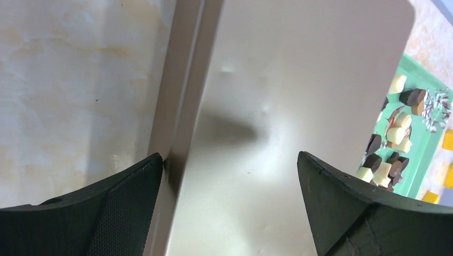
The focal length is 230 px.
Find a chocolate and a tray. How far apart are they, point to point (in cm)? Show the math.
Chocolate: pixel (378, 138), depth ≈ 35.2 cm
Tray: pixel (425, 130), depth ≈ 50.8 cm
Gap in the image plane ≈ 20.7 cm
Depth gap = 50.8 - 35.2 = 15.6 cm
Total distance = sqrt(gap in the image plane^2 + depth gap^2) = sqrt(20.7^2 + 15.6^2) = 25.9 cm
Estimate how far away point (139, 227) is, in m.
0.11
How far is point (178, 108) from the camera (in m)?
0.14
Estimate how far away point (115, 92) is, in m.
0.17
